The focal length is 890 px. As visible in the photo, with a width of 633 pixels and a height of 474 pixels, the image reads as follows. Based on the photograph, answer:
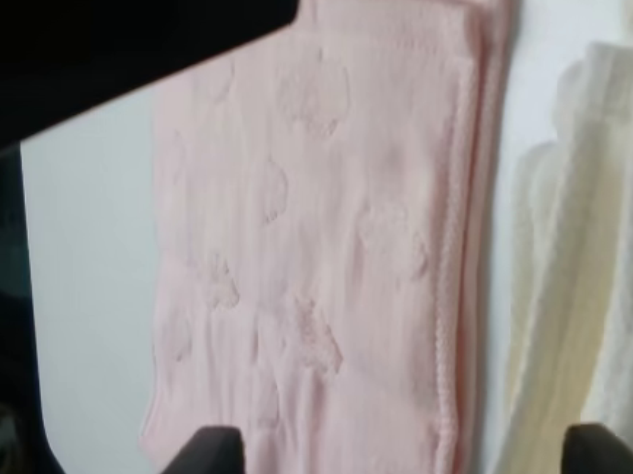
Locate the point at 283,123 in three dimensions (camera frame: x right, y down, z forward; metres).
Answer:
(-0.012, -0.041, 0.323)

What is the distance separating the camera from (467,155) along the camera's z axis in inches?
9.17

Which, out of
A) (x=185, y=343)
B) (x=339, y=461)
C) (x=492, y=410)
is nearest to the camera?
(x=492, y=410)

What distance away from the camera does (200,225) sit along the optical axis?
40.4 centimetres

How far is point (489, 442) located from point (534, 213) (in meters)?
0.07

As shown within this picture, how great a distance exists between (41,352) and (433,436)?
57.1 centimetres

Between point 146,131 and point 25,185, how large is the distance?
0.31m

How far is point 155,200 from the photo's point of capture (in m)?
0.46

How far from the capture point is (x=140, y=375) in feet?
1.72

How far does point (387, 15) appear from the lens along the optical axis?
0.26 metres

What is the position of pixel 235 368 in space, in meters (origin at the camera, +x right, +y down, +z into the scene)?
(-0.034, 0.056, 0.385)

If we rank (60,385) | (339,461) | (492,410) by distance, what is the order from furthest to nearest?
(60,385) > (339,461) > (492,410)

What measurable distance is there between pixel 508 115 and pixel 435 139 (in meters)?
0.02

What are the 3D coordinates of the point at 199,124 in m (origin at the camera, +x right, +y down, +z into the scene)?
(-0.051, -0.049, 0.391)

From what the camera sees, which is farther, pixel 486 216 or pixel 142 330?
pixel 142 330

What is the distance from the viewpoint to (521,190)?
0.22 m

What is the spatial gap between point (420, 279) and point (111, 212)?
0.32 meters

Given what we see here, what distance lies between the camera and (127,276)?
52.0 centimetres

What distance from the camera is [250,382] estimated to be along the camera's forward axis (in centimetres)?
36.7

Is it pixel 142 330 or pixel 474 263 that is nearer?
pixel 474 263

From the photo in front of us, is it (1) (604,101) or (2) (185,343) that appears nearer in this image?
(1) (604,101)

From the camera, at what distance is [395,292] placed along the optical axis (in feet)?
0.85

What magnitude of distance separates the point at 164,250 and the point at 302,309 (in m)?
0.15
